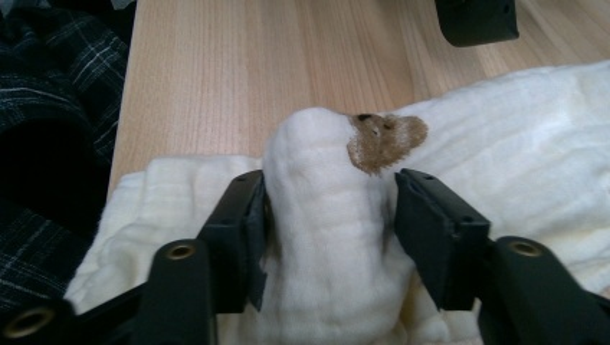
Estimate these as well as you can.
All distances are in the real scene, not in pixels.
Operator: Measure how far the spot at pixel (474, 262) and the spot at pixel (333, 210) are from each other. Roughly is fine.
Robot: 3 centimetres
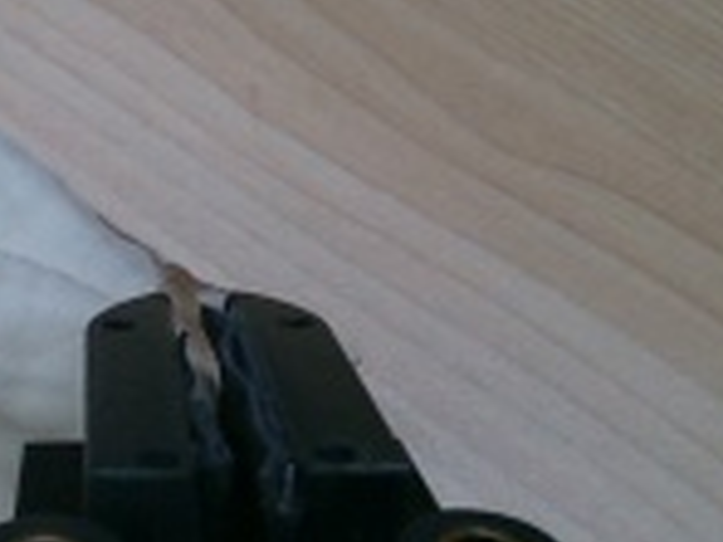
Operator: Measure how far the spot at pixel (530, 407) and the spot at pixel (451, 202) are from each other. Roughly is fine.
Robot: 4 centimetres
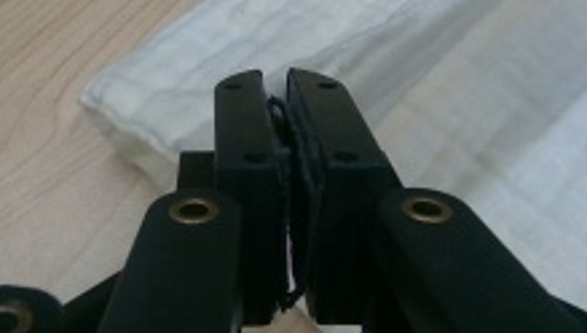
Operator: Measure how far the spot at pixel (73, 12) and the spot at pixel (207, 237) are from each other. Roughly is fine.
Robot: 15 centimetres
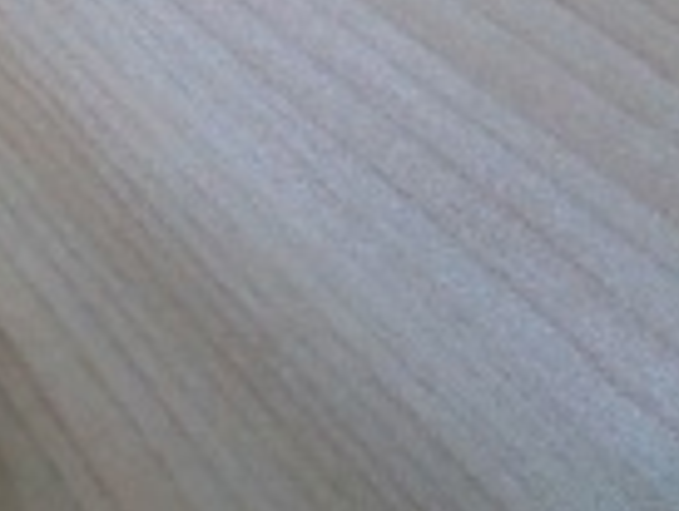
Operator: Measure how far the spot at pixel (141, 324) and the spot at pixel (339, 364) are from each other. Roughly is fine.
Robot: 2 centimetres
